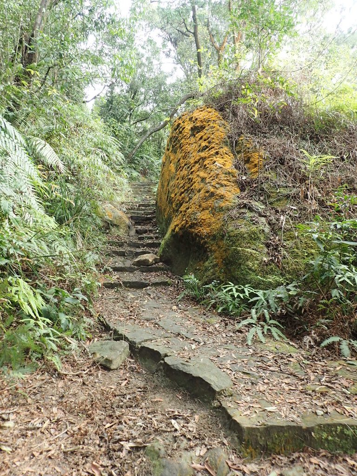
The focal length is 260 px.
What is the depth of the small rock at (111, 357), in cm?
249.2
